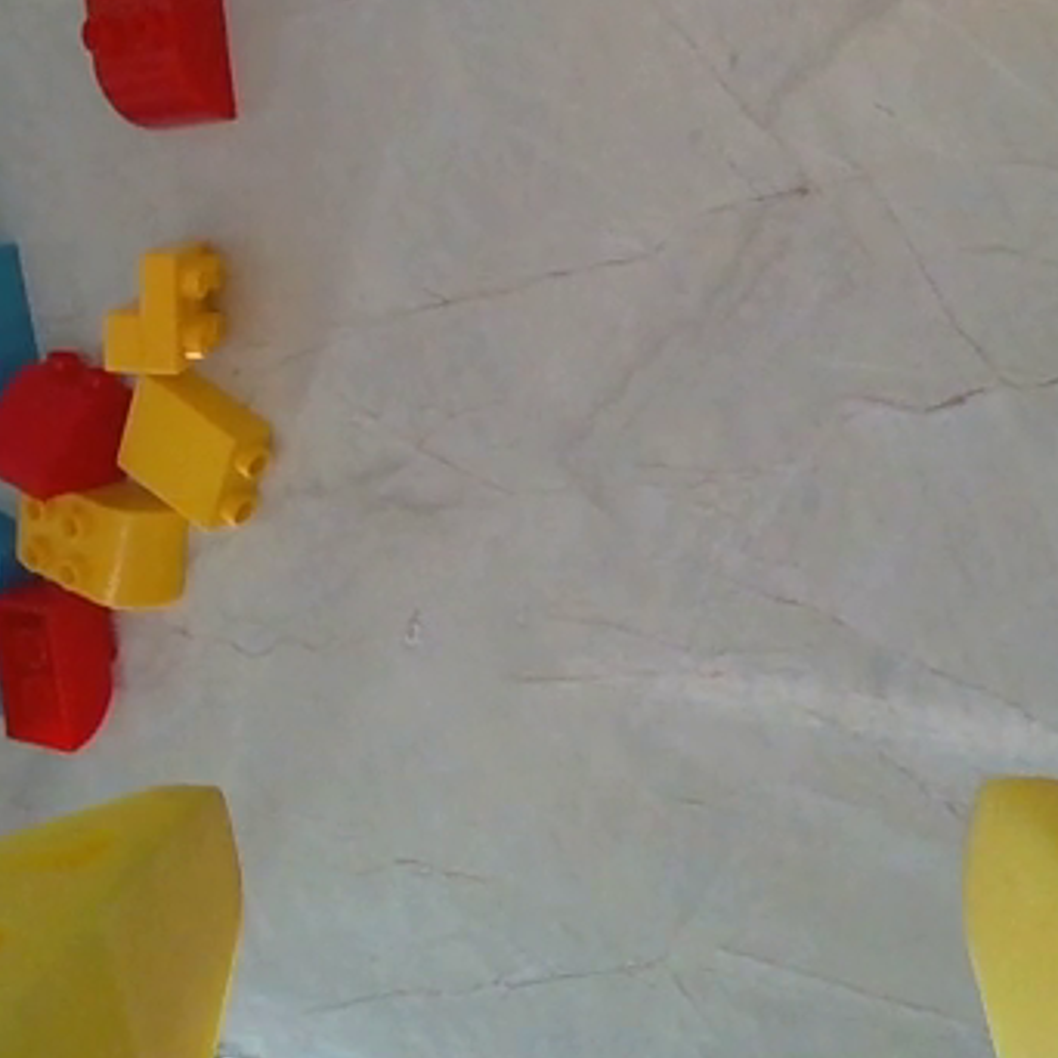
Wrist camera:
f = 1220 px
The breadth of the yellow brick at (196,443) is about 1.7 inches.
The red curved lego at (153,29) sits 12.1 inches from the camera.
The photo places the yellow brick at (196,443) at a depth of 13.2 inches.
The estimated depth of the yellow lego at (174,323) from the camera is 12.4 inches.
